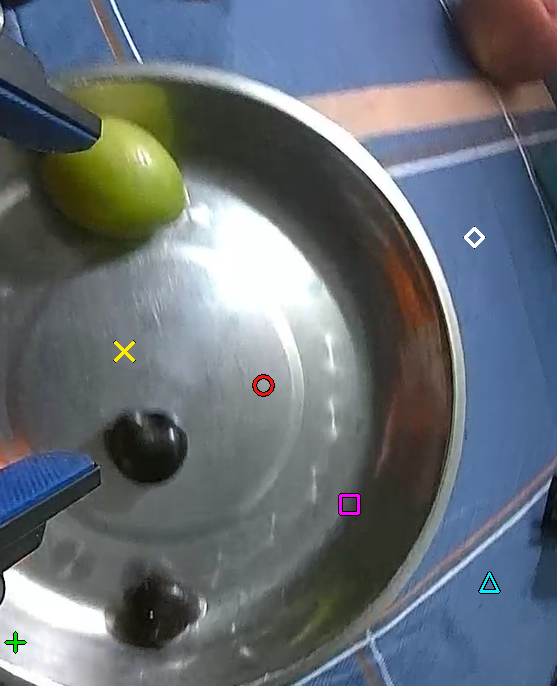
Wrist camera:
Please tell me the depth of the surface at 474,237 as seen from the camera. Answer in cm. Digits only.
26.1
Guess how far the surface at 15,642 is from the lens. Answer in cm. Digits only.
13.6
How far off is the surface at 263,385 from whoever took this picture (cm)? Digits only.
20.5
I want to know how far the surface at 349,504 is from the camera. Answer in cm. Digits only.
21.0
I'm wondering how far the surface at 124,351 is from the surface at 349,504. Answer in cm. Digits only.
11.2
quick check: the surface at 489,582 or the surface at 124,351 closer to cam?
surface at 124,351
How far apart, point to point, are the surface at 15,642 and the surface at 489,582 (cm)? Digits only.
24.1
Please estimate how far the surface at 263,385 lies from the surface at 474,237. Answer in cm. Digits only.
14.6
